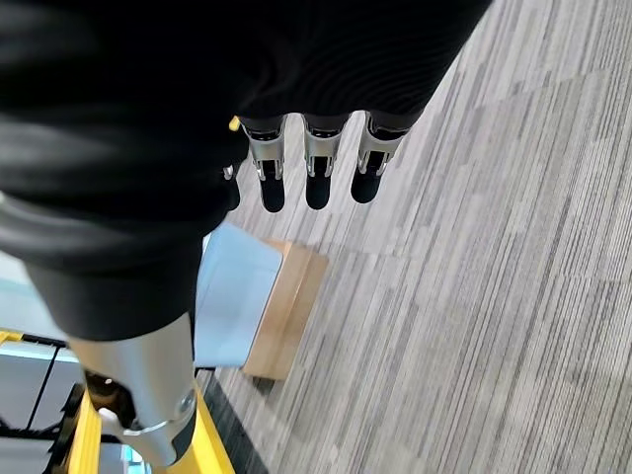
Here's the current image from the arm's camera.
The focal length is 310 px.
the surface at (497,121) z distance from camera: 27.5 in
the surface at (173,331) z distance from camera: 2.9 in
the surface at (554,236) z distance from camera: 21.4 in
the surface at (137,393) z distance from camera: 3.0 in
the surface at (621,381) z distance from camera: 16.7 in
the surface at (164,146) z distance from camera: 2.0 in
